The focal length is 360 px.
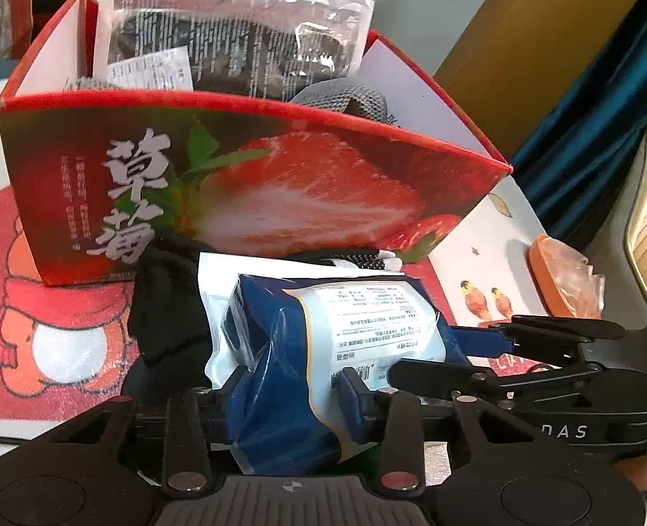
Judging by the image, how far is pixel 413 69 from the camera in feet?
1.02

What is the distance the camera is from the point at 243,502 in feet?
0.17

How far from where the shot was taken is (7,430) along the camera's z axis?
117mm

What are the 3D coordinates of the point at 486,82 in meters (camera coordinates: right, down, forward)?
(0.355, -0.390, 0.648)

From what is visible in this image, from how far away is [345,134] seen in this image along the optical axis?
0.16 metres

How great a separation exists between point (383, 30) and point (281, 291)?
3.344 ft

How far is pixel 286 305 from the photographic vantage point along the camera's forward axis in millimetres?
147

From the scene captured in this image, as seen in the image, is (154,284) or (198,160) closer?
(198,160)

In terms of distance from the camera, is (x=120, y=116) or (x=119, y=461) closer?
(x=119, y=461)

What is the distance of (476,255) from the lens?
1.270 feet

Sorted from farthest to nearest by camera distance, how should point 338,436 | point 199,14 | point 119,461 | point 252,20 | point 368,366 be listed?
1. point 252,20
2. point 199,14
3. point 368,366
4. point 338,436
5. point 119,461

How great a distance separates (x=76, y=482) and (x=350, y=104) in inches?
12.13

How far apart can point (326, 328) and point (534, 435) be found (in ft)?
0.33

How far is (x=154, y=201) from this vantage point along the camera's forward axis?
0.15 metres

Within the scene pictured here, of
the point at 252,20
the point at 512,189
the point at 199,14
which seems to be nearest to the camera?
the point at 199,14

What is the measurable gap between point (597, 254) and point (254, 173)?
0.64 meters

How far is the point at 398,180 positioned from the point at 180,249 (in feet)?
0.43

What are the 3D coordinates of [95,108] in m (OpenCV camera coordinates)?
(-0.081, -0.058, 0.103)

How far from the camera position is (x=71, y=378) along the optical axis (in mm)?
153

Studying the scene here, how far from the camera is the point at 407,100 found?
1.030 feet

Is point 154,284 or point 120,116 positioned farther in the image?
point 154,284

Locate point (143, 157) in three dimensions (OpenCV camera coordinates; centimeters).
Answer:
(-7.3, -4.5, 13.1)

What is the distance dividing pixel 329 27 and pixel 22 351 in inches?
13.59
